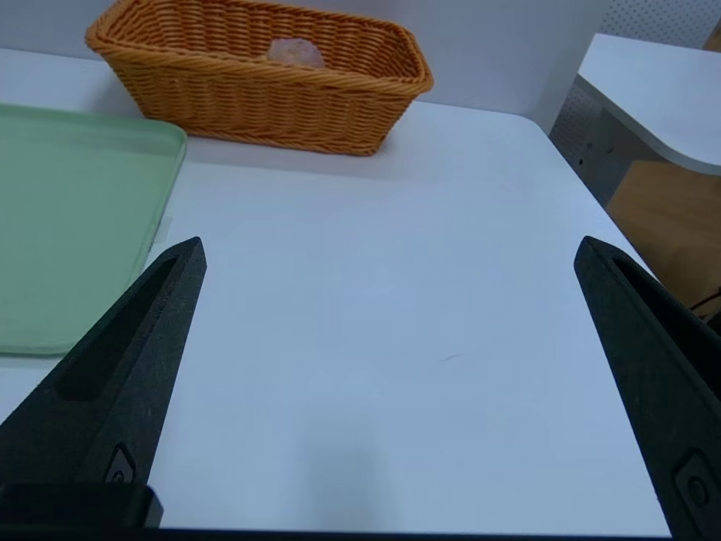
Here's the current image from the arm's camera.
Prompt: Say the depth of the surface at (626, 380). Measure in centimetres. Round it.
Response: Its depth is about 10 cm.

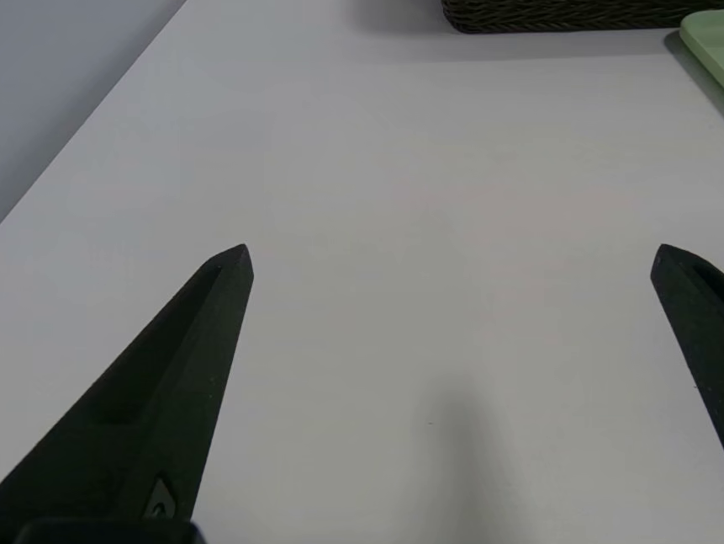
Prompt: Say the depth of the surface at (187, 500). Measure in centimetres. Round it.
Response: Its depth is about 9 cm.

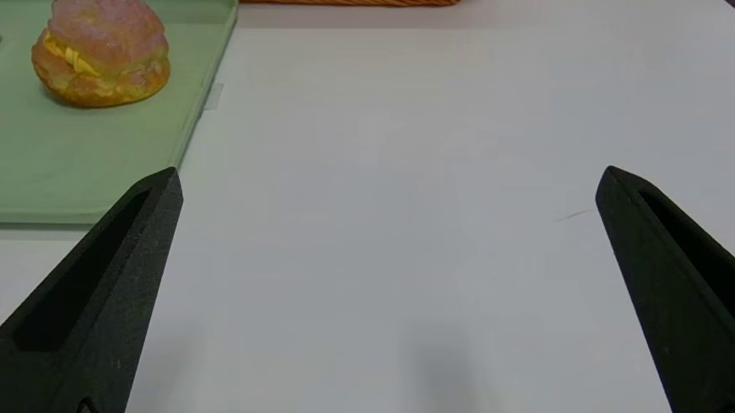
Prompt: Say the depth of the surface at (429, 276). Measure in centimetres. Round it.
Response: Its depth is about 24 cm.

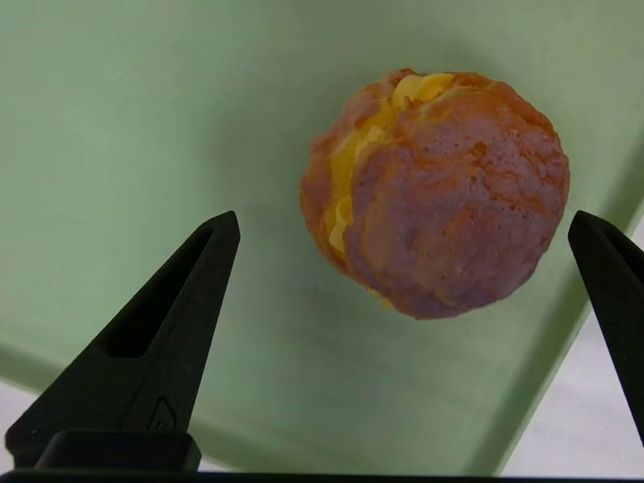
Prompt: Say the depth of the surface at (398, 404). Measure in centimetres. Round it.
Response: Its depth is about 18 cm.

